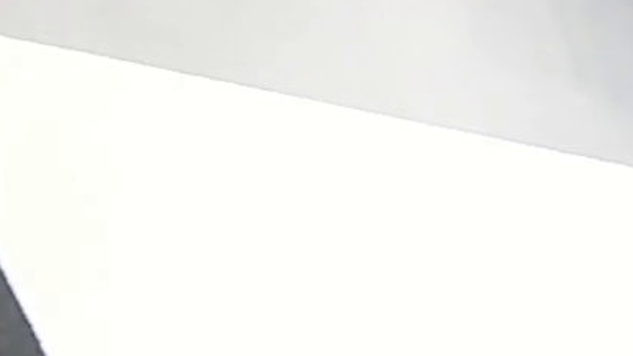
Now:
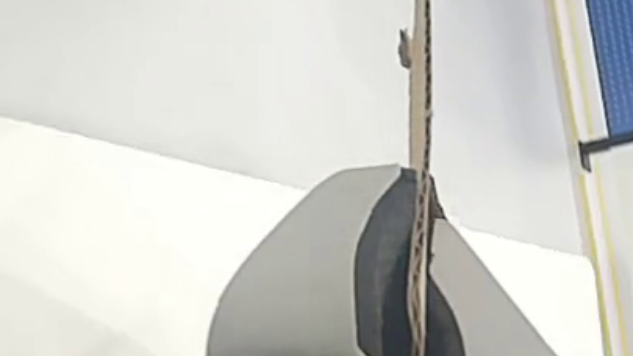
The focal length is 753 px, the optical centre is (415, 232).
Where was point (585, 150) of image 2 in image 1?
out of view
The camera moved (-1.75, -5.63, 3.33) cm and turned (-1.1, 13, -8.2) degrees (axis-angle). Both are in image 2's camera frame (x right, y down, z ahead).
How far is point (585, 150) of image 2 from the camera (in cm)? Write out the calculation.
Match in image 1: out of view, so can't triangulate
Estimated depth ≈ 355.5 cm
